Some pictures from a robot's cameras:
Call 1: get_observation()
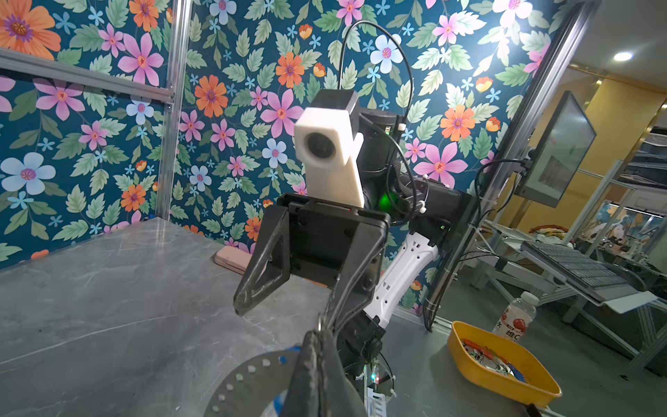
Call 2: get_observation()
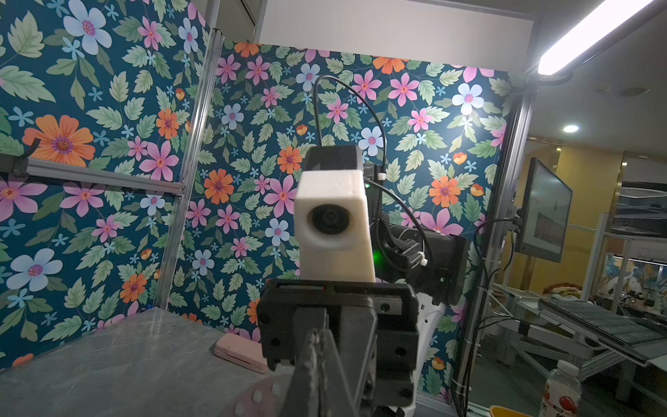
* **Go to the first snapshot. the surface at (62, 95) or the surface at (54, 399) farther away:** surface at (62, 95)
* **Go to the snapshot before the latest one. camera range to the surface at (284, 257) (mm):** 205
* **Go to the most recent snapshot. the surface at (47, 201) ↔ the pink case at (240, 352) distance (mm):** 554
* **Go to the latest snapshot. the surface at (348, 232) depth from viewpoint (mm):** 115
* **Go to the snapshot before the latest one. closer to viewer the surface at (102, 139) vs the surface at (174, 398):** surface at (174, 398)
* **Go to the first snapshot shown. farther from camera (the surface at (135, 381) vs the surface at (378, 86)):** surface at (378, 86)
